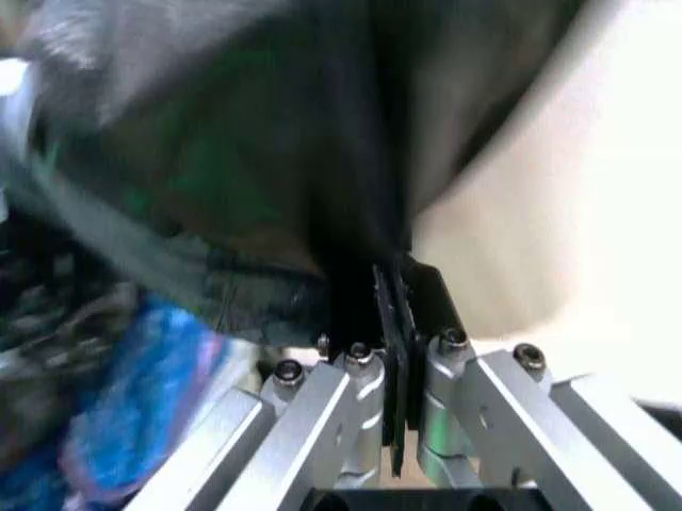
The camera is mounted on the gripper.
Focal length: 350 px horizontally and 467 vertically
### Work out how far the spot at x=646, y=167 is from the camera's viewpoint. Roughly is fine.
35cm

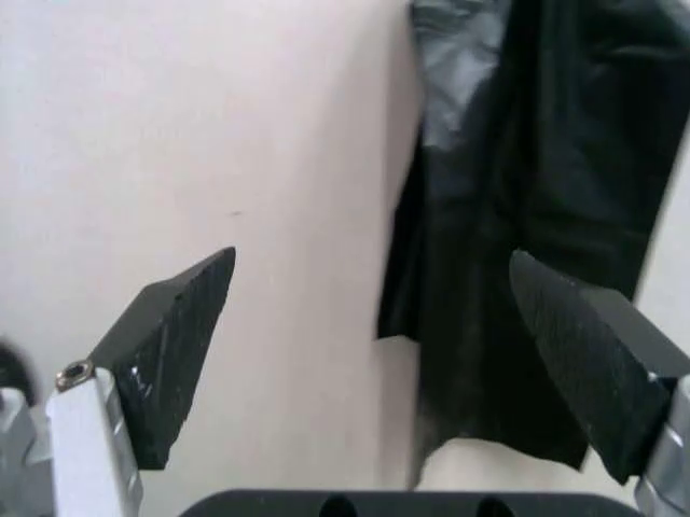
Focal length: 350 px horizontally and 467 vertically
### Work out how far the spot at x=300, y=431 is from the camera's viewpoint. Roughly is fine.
41cm

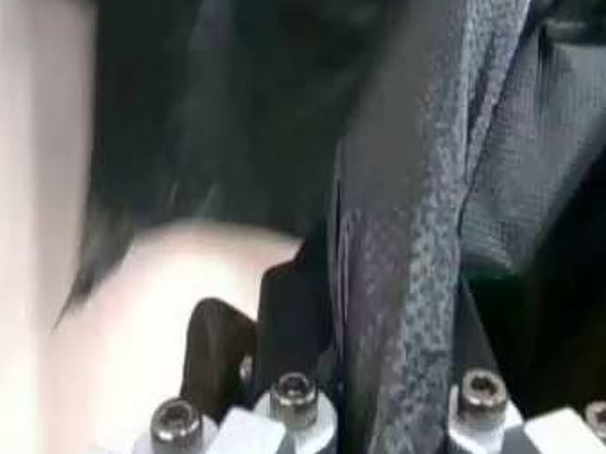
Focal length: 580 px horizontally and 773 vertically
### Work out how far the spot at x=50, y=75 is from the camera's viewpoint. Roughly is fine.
31cm

